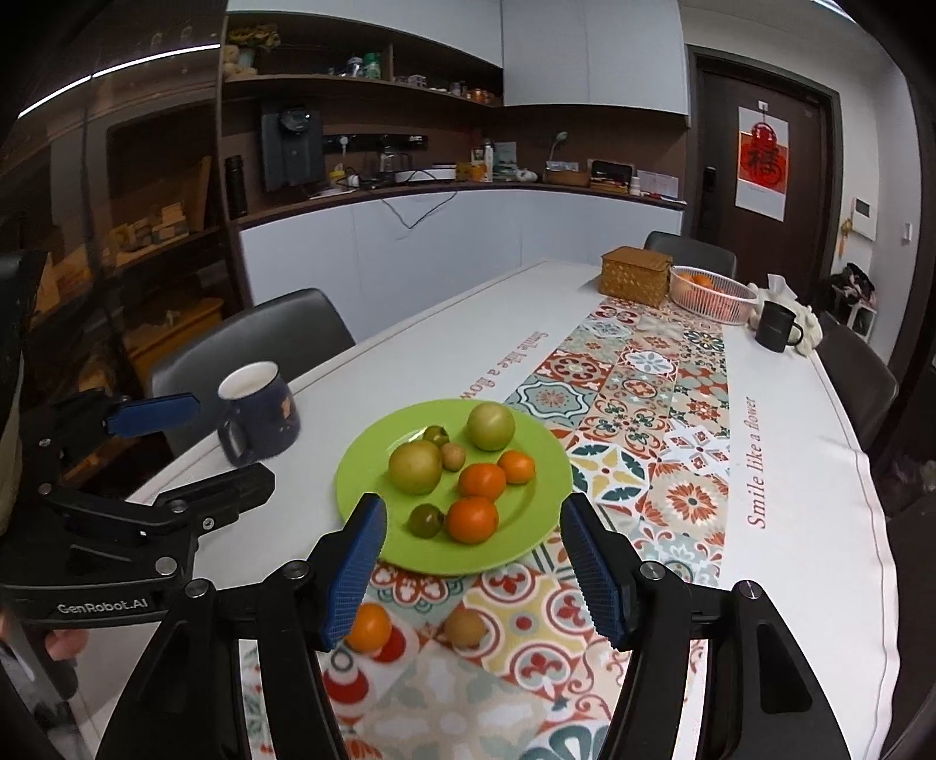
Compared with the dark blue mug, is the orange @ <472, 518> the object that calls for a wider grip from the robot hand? no
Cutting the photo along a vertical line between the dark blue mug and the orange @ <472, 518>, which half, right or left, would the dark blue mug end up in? left
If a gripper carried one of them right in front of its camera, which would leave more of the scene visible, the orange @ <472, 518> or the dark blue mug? the orange
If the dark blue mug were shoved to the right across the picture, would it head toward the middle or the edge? the middle
